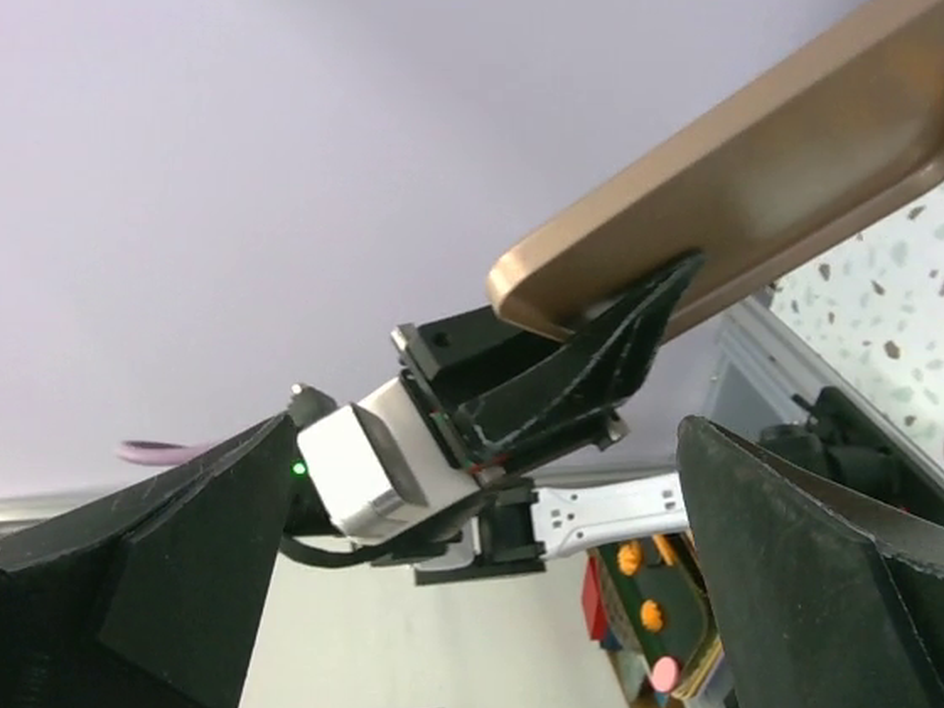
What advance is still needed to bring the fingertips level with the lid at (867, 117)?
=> 11.1 centimeters.
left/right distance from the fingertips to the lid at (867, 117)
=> 12.3 centimeters to the right.
